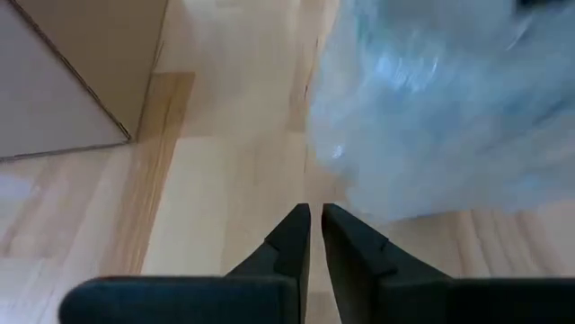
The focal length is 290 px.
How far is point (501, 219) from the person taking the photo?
6.62 inches

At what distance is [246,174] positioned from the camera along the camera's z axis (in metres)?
0.192

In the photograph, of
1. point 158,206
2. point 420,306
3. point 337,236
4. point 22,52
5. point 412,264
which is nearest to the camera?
point 420,306

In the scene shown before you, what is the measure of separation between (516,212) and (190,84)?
24.6cm

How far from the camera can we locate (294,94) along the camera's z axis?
0.228 metres

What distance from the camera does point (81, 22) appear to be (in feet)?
0.532

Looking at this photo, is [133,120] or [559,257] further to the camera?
[133,120]

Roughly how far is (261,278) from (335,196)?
0.148m

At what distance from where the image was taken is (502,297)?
35mm

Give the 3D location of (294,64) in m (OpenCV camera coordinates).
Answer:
(0.004, -0.086, 0.248)

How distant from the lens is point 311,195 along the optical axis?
0.181 metres

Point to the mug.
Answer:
(441, 107)

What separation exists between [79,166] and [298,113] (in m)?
0.159

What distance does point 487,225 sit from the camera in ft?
0.546

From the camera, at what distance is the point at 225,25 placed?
0.282m

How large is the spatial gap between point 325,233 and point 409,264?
1.43 inches

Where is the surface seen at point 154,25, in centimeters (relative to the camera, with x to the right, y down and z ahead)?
(-12.5, -12.7, 26.4)

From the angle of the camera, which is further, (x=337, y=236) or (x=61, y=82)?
(x=61, y=82)
